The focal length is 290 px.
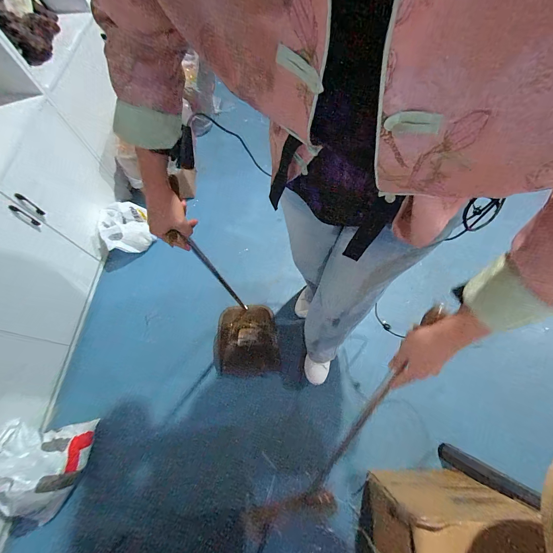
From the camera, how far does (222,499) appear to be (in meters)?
1.062

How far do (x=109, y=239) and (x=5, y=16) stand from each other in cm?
85.1

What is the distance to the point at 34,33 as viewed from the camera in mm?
1151

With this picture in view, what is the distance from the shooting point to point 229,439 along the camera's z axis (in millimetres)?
1134

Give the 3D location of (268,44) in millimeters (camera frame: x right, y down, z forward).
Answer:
(-6, -181, 226)

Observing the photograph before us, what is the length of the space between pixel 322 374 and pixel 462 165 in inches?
41.64

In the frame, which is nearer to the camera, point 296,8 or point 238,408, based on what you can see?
point 296,8

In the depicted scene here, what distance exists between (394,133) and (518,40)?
79mm

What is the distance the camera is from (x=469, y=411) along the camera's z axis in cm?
112.0

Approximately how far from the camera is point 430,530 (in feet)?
2.149

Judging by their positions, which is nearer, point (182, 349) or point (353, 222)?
point (353, 222)

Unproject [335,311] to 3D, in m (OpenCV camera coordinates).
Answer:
(0.171, 0.102, 0.845)

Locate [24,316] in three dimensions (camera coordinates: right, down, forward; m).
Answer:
(-1.014, 0.159, 1.163)

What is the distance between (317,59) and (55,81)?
59.51 inches

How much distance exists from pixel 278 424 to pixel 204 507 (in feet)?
1.237

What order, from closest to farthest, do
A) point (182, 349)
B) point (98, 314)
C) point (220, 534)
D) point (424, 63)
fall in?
point (424, 63) → point (220, 534) → point (98, 314) → point (182, 349)

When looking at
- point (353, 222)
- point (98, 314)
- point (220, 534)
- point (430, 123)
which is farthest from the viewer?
point (98, 314)

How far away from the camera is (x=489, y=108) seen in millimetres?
178

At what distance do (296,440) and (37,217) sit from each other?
4.350 feet

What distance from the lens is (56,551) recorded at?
1070 mm

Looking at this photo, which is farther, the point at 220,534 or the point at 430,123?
the point at 220,534

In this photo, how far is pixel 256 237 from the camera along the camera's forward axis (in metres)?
1.460

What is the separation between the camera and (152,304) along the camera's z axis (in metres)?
1.625
